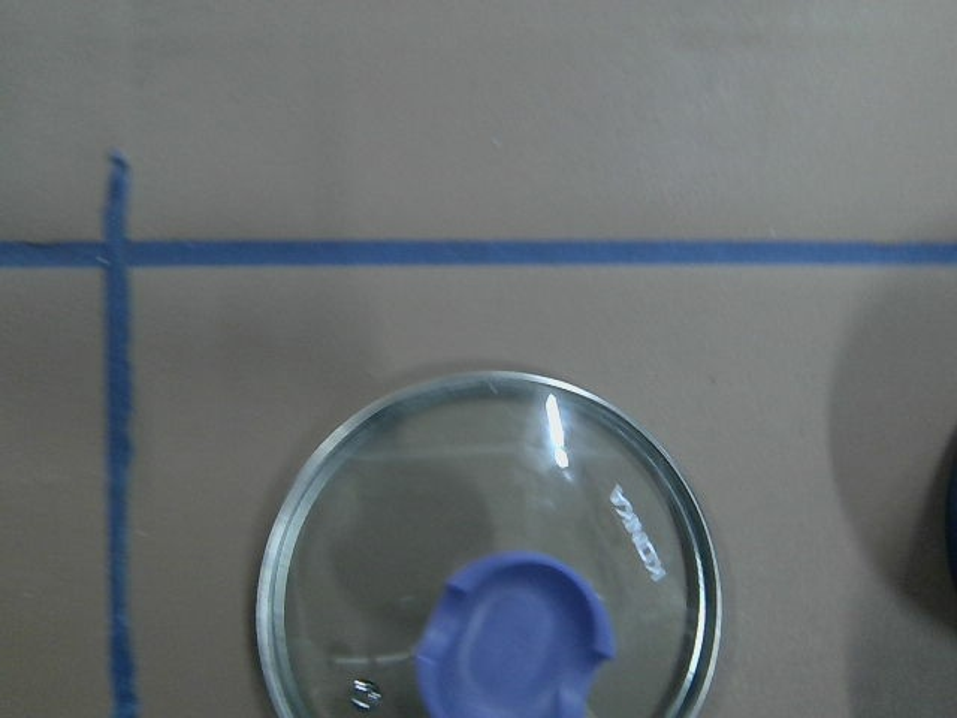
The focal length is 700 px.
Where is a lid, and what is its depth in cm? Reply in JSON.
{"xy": [456, 471], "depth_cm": 26.8}
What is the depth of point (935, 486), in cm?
29.1
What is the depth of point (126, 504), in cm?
25.5
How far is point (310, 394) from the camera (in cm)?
26.4
